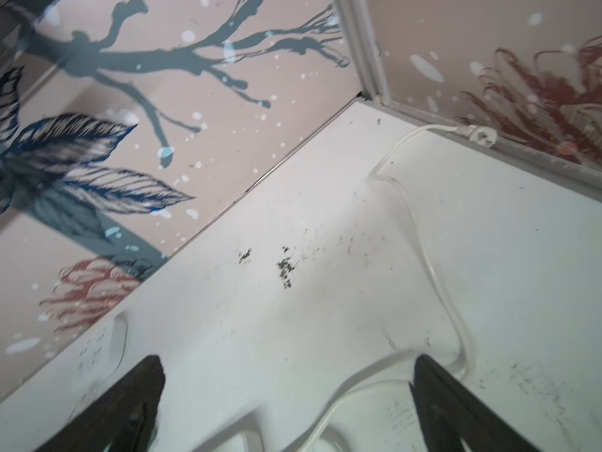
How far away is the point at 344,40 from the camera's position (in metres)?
0.48

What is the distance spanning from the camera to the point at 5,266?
45.2 centimetres

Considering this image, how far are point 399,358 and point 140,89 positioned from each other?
0.51m

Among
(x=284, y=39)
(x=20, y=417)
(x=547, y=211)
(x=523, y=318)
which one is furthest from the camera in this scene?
(x=20, y=417)

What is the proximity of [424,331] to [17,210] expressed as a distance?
0.65 m

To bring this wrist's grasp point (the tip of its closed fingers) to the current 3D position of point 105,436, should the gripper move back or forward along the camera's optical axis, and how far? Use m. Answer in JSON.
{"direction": "back", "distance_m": 0.031}

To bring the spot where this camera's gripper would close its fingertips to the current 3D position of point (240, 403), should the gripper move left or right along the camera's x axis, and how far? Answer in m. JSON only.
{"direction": "left", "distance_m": 0.064}

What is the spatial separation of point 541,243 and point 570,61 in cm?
15.7

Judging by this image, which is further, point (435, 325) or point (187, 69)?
point (187, 69)

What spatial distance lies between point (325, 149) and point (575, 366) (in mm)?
392

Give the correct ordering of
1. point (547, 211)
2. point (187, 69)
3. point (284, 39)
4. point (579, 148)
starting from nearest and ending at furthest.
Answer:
1. point (547, 211)
2. point (579, 148)
3. point (187, 69)
4. point (284, 39)

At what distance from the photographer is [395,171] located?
1.211 feet

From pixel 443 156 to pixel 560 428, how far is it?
0.880 feet

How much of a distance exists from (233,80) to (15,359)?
762mm

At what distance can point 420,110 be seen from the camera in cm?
47.8

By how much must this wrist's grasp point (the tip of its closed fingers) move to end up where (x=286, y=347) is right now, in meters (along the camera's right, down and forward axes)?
(-0.012, 0.085, 0.206)

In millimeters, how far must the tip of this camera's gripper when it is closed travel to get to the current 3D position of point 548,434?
212

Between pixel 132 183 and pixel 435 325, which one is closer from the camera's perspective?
pixel 435 325

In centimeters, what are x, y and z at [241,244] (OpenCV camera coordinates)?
(-10.6, 3.1, 44.4)

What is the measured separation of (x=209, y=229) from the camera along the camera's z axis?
1.708ft

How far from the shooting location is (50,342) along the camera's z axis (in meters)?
0.57

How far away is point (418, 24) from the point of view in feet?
1.16

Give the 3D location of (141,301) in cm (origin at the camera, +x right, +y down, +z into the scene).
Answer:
(-32.3, 14.2, 49.7)

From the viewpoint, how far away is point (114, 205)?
1.561ft

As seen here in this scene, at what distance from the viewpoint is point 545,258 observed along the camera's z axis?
9.28 inches

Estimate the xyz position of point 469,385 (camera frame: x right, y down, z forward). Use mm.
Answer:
(135, 121, 214)

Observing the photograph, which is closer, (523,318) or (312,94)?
(523,318)
